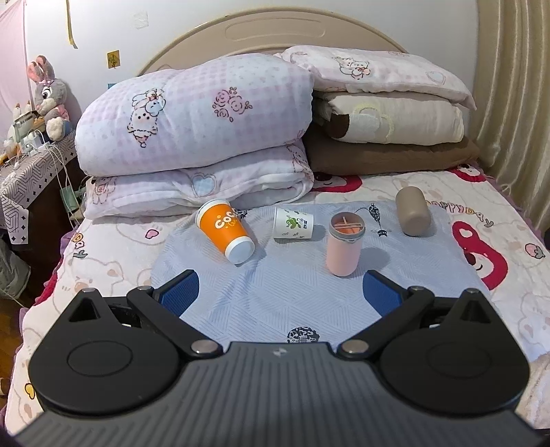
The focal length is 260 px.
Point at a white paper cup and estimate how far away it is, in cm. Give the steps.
Position in the image: (289, 224)
Edge pixels: (273, 222), (313, 227)
Apparent size = √((313 − 273)² + (227 − 222)²) = 40 px
Actual size ≈ 8.1 cm
Depth = focal length × actual size / apparent size = 260 × 8.1 / 40 = 52.6 cm
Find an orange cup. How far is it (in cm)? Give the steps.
Position in the image: (216, 219)
Edge pixels: (213, 243), (238, 219)
Apparent size = √((238 − 213)² + (243 − 219)²) = 35 px
Actual size ≈ 7.0 cm
Depth = focal length × actual size / apparent size = 260 × 7.0 / 35 = 52.0 cm
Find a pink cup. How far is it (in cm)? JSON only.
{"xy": [346, 228], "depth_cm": 41.2}
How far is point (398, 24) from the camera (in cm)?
83.9
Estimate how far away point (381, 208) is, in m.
0.614
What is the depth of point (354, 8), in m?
0.807
